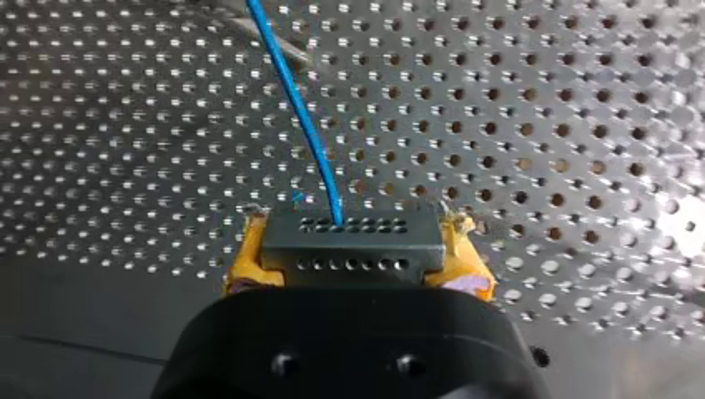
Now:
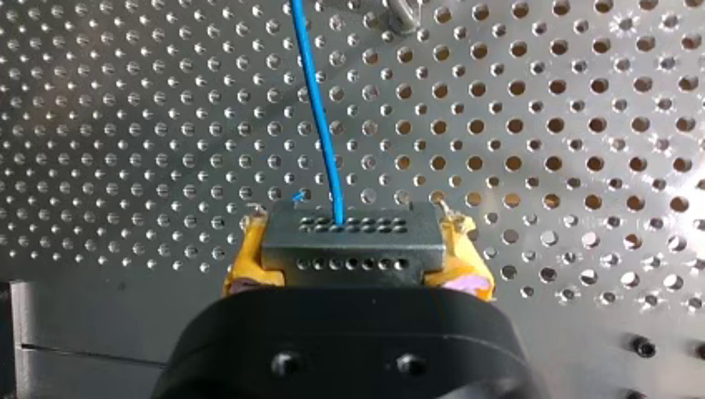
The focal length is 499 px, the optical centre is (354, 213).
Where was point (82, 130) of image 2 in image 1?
[27, 137]
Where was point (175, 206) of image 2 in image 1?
[107, 210]
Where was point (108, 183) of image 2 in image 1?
[49, 186]
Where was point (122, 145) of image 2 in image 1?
[62, 152]
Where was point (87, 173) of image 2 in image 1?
[30, 176]
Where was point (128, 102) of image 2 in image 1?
[70, 114]
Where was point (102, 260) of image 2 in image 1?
[41, 254]
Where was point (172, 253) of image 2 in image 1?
[102, 251]
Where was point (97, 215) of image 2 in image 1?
[38, 214]
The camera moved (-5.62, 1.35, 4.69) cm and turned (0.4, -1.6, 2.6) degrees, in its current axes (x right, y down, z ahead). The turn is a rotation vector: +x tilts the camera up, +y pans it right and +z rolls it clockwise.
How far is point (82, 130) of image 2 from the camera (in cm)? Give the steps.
In image 1: (27, 137)
Lens distortion: small
With the camera's turn undone = (27, 137) rotated by (-0.4, 1.6, -2.6) degrees = (44, 156)
Shift in x = 44 - 82 = -38 px
Pixels from centre = 44 - 354 = -310 px
Depth = (focal length * move right - pixels from centre * move ahead) / shift = (499 * (-5.62) - (-310) * 4.69) / (-38) = (-2804.38 - (-1453.9)) / (-38) = -1350.48 / (-38) = 35.5 cm
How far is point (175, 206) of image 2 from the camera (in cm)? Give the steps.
In image 1: (107, 210)
Lens distortion: small
With the camera's turn undone = (107, 210) rotated by (-0.4, 1.6, -2.6) degrees = (124, 224)
Shift in x = 124 - 175 = -51 px
Pixels from centre = 124 - 354 = -230 px
Depth = (focal length * move right - pixels from centre * move ahead) / shift = (499 * (-5.62) - (-230) * 4.69) / (-51) = (-2804.38 - (-1078.7)) / (-51) = -1725.68 / (-51) = 33.8 cm
